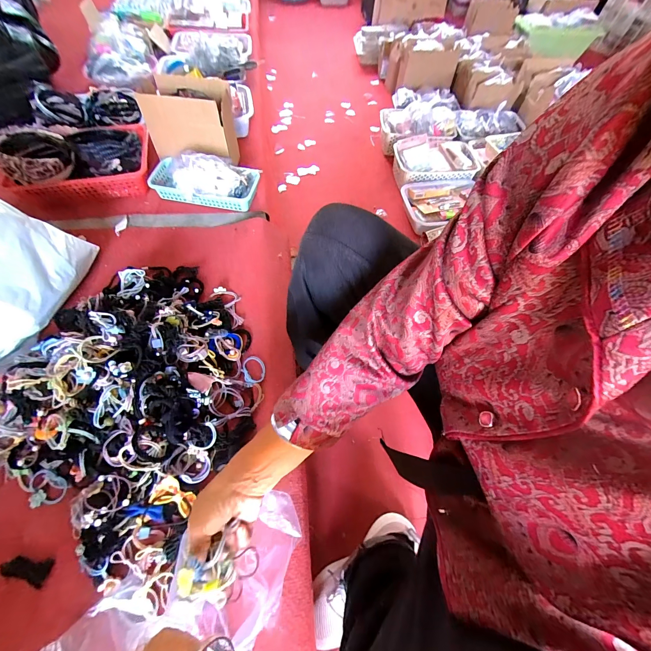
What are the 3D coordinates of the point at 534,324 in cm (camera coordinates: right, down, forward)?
(12.8, 0.0, 18.2)

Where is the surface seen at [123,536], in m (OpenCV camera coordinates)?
(-0.292, 0.305, 0.430)

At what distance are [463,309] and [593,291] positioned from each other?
88 millimetres

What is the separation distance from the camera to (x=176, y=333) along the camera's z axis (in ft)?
1.756

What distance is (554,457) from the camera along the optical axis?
176mm

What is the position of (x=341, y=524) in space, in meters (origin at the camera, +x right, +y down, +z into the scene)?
(0.032, 0.390, 0.583)

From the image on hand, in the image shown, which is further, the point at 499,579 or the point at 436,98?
the point at 436,98

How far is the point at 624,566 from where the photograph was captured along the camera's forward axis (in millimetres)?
153

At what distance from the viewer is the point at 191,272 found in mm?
673

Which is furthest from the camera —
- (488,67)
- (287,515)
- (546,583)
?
(488,67)

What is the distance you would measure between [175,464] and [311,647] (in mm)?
315

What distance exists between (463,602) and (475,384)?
0.172m

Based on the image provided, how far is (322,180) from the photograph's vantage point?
3.869ft

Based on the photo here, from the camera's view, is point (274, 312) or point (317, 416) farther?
point (274, 312)

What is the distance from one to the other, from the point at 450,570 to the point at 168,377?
45.9 centimetres

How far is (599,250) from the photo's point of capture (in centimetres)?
13.9

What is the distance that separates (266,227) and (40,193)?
0.567m

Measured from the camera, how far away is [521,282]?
0.170 m

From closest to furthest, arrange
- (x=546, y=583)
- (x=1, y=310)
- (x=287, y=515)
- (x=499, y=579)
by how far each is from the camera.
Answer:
(x=546, y=583) → (x=499, y=579) → (x=287, y=515) → (x=1, y=310)

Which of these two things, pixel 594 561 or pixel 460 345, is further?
pixel 460 345

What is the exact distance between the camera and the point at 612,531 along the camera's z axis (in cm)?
15.0

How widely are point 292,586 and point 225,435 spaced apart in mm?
234

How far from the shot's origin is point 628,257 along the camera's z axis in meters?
0.129
